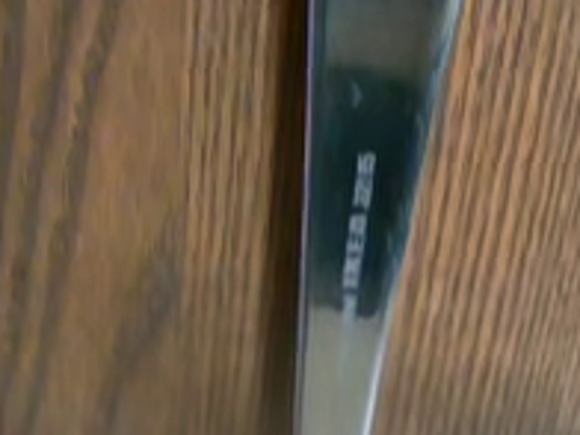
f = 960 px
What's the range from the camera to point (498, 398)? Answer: roughly 5.1 inches
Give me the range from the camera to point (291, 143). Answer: roughly 4.8 inches
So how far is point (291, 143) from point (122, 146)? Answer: roughly 0.8 inches
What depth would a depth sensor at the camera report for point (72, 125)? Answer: roughly 4.8 inches
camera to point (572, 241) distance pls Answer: roughly 4.7 inches
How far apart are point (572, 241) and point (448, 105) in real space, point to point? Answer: roughly 1.0 inches
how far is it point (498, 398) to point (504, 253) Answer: roughly 0.9 inches
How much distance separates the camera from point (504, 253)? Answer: roughly 4.8 inches
